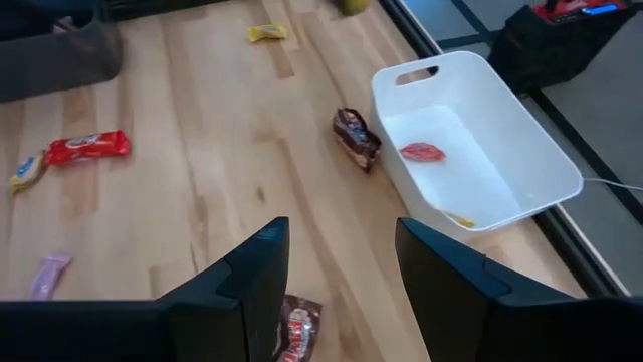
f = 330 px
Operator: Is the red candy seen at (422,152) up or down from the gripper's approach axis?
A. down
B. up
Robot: A
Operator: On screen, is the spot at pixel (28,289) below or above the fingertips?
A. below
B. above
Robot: A
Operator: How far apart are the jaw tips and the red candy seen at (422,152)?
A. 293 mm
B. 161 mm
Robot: A
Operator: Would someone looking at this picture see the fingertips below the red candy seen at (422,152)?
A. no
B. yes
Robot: B
